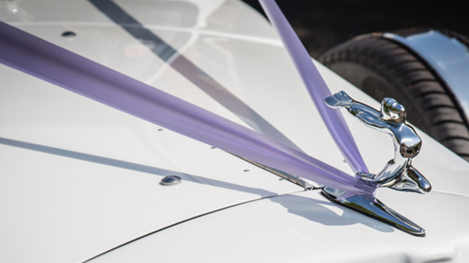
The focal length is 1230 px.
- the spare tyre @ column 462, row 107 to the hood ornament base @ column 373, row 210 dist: 2 feet.
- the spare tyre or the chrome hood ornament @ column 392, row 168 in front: The chrome hood ornament.
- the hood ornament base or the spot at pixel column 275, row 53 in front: The hood ornament base.
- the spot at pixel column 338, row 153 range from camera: 5 feet.
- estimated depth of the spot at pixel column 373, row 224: 4 feet.
